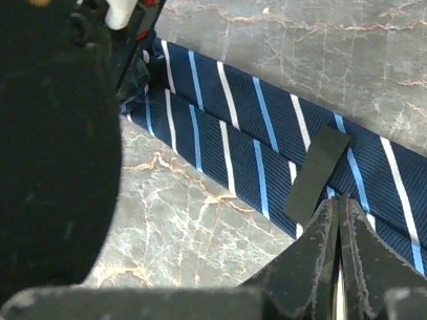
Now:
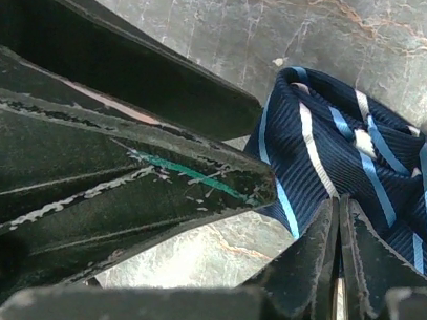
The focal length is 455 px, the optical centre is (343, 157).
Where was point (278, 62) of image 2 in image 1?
hidden
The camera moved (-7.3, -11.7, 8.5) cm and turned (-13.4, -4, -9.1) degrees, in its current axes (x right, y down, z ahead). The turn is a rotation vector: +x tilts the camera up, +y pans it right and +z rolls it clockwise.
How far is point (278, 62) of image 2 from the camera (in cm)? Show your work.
In image 1: hidden, so can't triangulate
Depth by eye: about 18.1 cm
